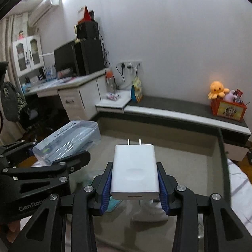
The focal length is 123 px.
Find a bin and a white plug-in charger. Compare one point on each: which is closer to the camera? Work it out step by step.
Bin: at (194, 164), depth ≈ 20.4 cm
White plug-in charger: at (134, 170), depth ≈ 10.1 cm
Compare the depths: 10.1 < 20.4
Closer: white plug-in charger
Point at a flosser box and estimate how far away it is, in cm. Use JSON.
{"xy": [66, 142], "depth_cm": 13.4}
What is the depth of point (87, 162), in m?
0.140
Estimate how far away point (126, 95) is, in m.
1.163
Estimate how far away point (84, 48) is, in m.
0.826
